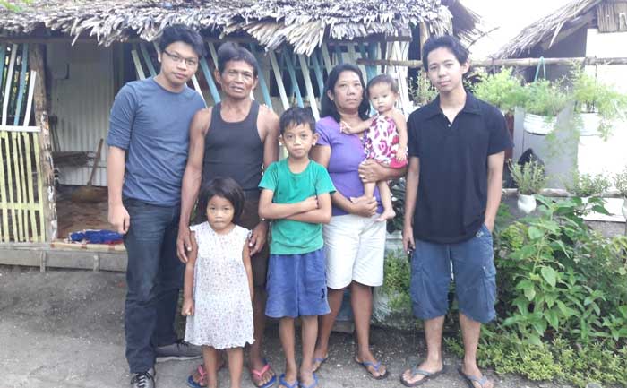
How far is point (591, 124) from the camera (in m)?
3.390
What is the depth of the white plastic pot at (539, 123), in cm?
349.4
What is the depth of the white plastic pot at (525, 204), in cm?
353.3
